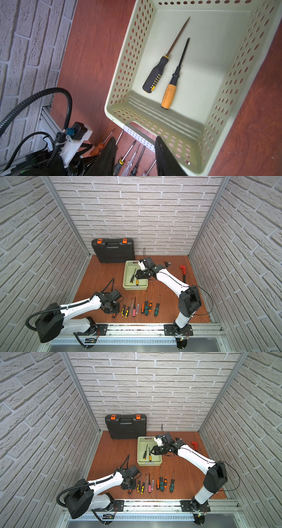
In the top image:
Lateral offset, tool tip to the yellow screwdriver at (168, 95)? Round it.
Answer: Right 0.07 meters
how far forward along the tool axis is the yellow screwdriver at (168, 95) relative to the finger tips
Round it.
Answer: 0.13 meters
